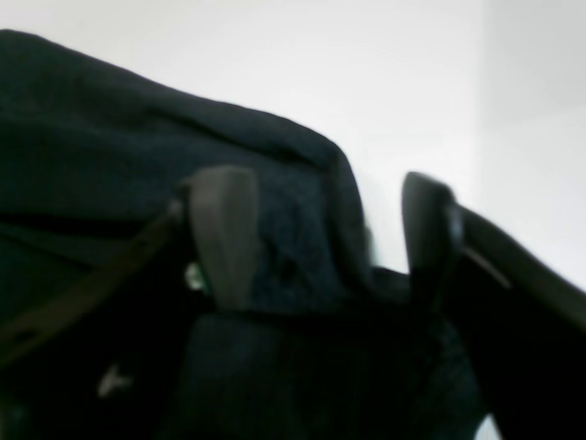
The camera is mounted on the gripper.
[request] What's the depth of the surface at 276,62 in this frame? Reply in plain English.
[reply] Relative to the camera, the surface at 276,62 sits at a depth of 18.6 centimeters.
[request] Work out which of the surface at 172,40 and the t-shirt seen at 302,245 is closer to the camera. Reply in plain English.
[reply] Looking at the surface at 172,40 and the t-shirt seen at 302,245, what sits nearer the lens is the t-shirt seen at 302,245.
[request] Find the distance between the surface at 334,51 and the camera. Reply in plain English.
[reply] Measured from the camera, the surface at 334,51 is 18.2 centimeters away.
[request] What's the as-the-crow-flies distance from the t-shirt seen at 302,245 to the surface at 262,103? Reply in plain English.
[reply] The distance separating the t-shirt seen at 302,245 and the surface at 262,103 is roughly 8.5 centimeters.
